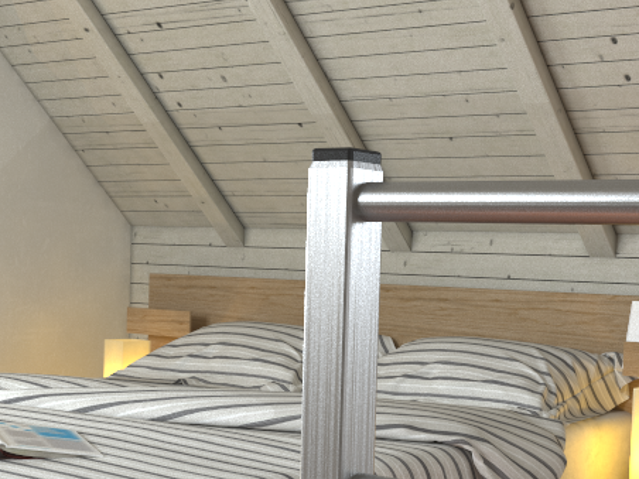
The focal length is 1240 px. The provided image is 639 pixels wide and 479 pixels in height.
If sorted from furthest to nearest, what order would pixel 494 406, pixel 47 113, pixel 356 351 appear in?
1. pixel 47 113
2. pixel 494 406
3. pixel 356 351

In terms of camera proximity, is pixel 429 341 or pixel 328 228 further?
pixel 429 341

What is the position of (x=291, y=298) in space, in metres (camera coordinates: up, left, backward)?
(-0.16, 0.07, -3.41)

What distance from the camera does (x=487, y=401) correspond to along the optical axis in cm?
260

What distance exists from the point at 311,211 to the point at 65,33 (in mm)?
2799

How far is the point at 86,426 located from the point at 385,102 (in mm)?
1196

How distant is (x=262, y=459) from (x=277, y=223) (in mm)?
1728

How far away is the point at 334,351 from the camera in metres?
0.73

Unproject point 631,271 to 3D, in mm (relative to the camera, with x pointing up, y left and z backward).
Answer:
(-74, -731, -2864)

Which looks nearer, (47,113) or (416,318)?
(416,318)

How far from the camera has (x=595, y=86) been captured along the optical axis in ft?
8.54

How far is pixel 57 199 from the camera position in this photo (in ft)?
12.4

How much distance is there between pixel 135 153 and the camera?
12.0ft

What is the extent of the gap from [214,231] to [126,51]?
2.12ft

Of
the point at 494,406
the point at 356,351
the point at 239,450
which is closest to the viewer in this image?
the point at 356,351

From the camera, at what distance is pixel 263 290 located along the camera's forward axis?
3478mm

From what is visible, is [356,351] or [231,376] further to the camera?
[231,376]

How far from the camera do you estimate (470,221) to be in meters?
0.69

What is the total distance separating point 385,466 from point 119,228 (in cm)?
217

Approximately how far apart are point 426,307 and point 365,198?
2.41m

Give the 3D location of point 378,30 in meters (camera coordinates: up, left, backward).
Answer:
(0.46, -0.13, -2.81)

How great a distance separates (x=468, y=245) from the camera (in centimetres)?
317

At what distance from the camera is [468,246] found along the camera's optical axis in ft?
10.4
